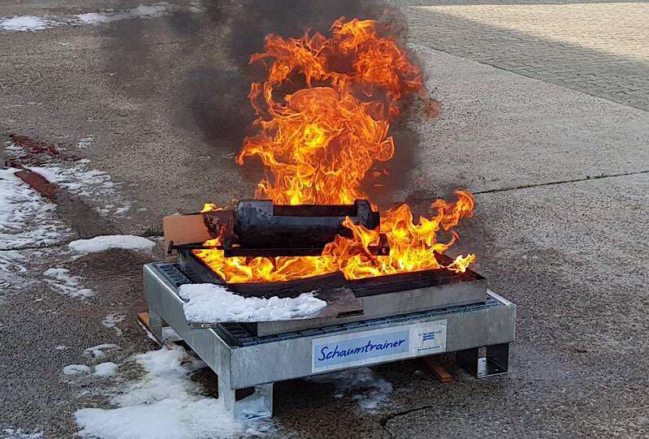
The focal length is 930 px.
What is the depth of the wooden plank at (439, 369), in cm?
355.7
